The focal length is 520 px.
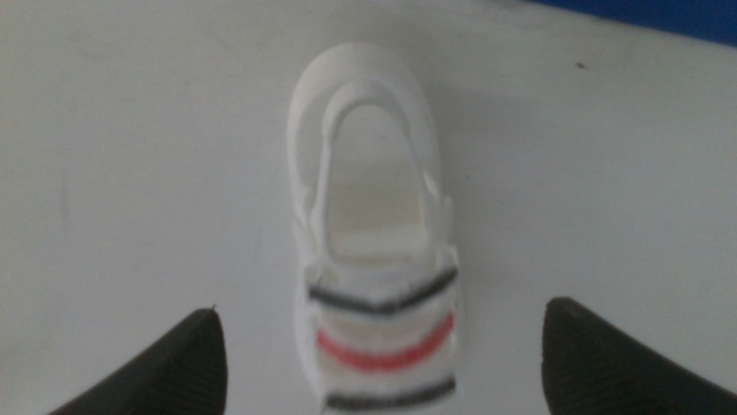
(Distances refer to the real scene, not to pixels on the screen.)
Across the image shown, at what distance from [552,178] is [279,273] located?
101mm

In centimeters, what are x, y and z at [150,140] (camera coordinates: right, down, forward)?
(-7.1, -2.2, 16.7)

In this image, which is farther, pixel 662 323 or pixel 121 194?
pixel 662 323

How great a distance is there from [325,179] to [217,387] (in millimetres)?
78

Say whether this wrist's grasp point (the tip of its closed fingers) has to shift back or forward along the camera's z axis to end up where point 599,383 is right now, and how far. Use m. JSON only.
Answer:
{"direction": "back", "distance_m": 0.027}

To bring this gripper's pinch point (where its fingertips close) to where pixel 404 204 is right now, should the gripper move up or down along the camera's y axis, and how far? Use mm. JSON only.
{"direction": "up", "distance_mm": 30}

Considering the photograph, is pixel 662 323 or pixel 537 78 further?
pixel 662 323

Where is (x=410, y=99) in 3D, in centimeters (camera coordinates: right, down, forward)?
(1.2, -3.6, 16.9)

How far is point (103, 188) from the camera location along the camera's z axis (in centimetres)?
17.0

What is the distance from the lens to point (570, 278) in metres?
0.193

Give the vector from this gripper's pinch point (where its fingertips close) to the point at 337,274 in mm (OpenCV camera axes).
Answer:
(-16, -7, 53)

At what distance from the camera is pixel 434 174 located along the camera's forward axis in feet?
0.581

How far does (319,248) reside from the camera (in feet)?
0.564

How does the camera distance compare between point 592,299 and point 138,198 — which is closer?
point 138,198

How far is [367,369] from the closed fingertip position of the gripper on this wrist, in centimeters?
6.6

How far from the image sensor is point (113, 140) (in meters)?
0.166

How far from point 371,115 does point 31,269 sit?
125 millimetres

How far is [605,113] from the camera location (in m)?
0.177

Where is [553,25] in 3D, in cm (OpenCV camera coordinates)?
(5.8, -6.0, 17.0)

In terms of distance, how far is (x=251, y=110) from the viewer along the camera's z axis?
0.549 ft

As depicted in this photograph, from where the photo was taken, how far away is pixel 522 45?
0.561 feet

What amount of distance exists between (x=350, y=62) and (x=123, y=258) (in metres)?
0.100

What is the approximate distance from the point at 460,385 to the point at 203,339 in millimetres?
124

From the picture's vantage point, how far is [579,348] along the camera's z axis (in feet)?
0.324

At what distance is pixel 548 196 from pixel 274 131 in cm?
9.7
